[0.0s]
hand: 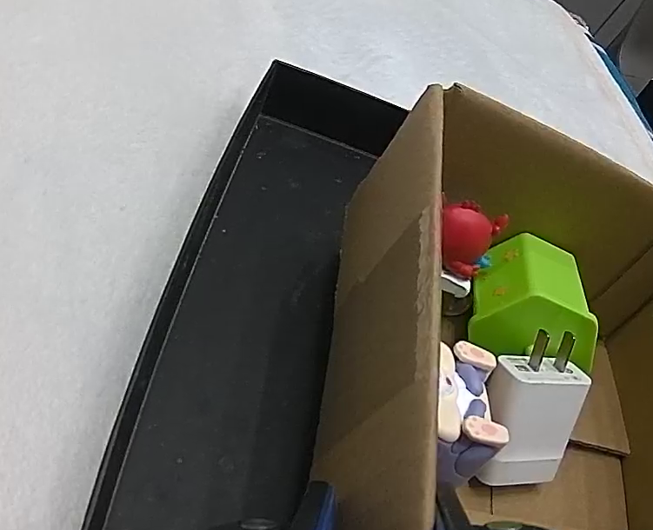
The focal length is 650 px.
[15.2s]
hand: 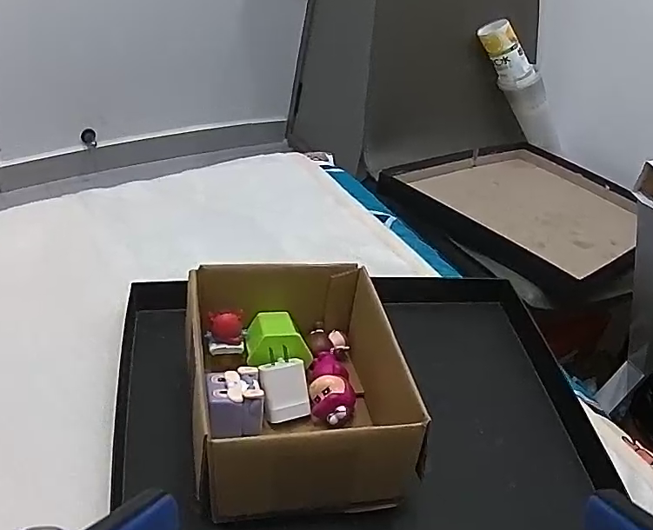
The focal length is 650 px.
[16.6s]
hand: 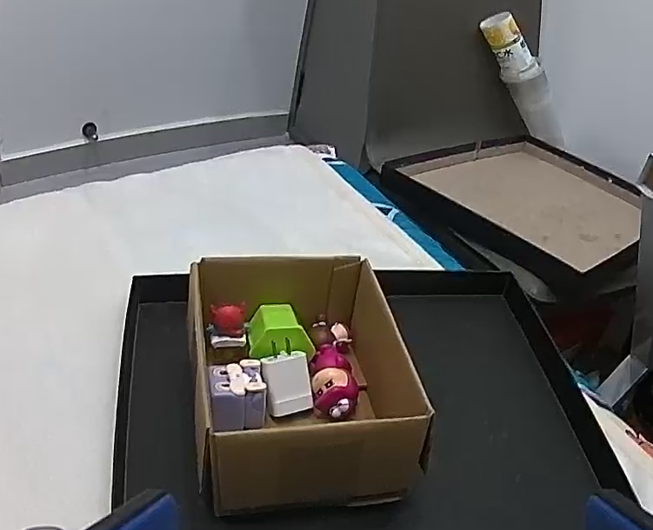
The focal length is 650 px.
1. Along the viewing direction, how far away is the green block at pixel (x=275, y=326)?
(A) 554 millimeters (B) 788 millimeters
A
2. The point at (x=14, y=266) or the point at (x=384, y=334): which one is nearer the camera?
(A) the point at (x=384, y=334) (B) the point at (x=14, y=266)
A
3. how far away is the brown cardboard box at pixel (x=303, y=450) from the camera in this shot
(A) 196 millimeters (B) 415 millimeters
B
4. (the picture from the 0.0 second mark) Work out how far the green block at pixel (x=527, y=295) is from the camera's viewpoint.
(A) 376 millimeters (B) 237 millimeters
B
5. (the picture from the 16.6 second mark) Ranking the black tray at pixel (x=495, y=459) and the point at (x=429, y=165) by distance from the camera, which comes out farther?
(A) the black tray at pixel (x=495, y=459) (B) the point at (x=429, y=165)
B
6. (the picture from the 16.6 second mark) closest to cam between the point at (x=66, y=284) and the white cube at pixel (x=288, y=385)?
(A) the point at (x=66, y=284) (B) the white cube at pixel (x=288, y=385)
B
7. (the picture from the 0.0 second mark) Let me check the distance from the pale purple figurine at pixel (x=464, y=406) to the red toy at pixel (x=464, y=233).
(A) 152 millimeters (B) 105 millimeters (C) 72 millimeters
C
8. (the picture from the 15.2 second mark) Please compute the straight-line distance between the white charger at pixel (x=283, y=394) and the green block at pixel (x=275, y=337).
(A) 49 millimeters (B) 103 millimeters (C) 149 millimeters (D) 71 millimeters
A
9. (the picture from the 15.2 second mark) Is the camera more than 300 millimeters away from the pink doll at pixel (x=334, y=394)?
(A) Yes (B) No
A
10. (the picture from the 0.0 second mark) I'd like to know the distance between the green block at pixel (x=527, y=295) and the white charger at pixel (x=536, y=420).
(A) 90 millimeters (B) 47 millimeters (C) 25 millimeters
B
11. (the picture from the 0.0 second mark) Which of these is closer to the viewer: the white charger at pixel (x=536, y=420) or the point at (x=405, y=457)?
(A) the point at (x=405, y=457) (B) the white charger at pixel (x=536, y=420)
A
